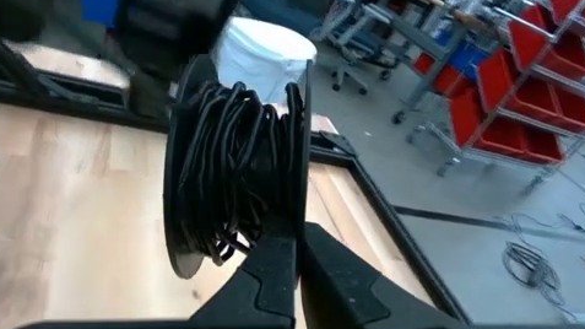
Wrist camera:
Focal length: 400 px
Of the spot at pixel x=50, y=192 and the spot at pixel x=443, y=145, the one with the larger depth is the spot at pixel x=443, y=145.
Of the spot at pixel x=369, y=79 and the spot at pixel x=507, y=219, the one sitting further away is the spot at pixel x=369, y=79.
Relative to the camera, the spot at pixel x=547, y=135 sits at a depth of 3.38 metres.
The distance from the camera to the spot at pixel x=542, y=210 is 3.41 metres.
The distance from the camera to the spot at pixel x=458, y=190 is 2.97 metres.
